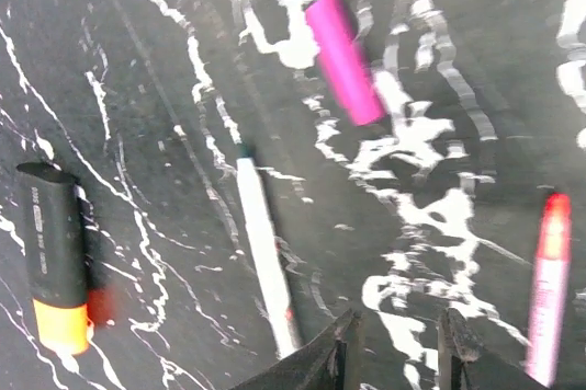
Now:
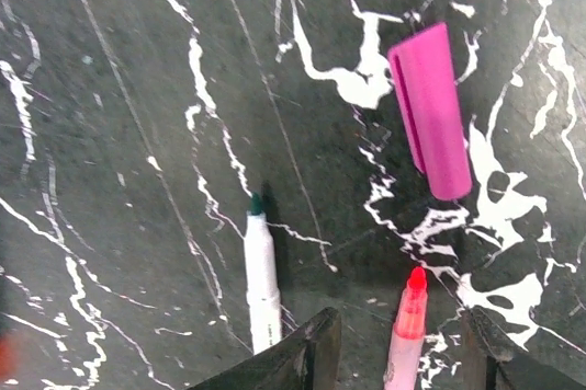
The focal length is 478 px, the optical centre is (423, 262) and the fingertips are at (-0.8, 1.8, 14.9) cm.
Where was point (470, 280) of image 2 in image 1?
[412, 200]
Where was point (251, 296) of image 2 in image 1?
[249, 228]
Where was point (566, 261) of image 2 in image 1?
[483, 173]
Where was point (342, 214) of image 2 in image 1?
[305, 153]
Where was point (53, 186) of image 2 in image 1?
[122, 157]
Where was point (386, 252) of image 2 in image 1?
[341, 181]
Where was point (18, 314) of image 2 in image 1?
[110, 262]
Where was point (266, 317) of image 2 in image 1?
[266, 249]
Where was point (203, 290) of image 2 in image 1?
[222, 229]
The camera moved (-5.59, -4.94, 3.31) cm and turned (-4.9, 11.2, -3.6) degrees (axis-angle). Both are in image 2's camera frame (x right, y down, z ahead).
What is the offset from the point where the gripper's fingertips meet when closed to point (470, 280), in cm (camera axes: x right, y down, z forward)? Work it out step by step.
Match in image 1: (412, 200)
Lens distortion: small
With the camera's turn undone = (412, 200) rotated by (4.9, -11.2, 3.6) degrees = (321, 152)
Disparity in x = 321 - 470 = -149 px
Pixels from centre = 321 - 423 = -102 px
Depth = (focal length · move right - pixels from centre · move ahead) / disparity = (478 · (-5.59) - (-102) · 3.31) / (-149) = (-2672.02 - (-337.62)) / (-149) = -2334.4 / (-149) = 15.7 cm
Right of the camera = (x - centre x) · depth / focal length = (470 - 423) · 15.7 / 478 = 1.5 cm
Down from the camera = (y - centre y) · depth / focal length = (280 - 262) · 15.7 / 478 = 0.6 cm
Offset = (right, down, depth) - fingertips = (1.5, 0.6, 15.7) - (-0.8, 1.8, 14.9) = (2.3, -1.2, 0.8) cm
Between the fingers? maybe
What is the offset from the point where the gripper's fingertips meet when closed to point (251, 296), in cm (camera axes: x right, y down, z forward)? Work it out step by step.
Match in image 1: (249, 228)
Lens distortion: small
With the camera's turn undone = (249, 228) rotated by (4.9, -11.2, 3.6) degrees = (135, 166)
Disparity in y = 166 - 296 = -130 px
Pixels from centre = 166 - 262 = -96 px
Depth = (focal length · move down - pixels from centre · move ahead) / disparity = (478 · (-4.94) - (-96) · 3.31) / (-130) = (-2361.32 - (-317.76)) / (-130) = -2043.56 / (-130) = 15.7 cm
Right of the camera = (x - centre x) · depth / focal length = (251 - 423) · 15.7 / 478 = -5.6 cm
Down from the camera = (y - centre y) · depth / focal length = (296 - 262) · 15.7 / 478 = 1.1 cm
Offset = (right, down, depth) - fingertips = (-5.6, 1.1, 15.7) - (-0.8, 1.8, 14.9) = (-4.8, -0.7, 0.8) cm
Between the fingers? maybe
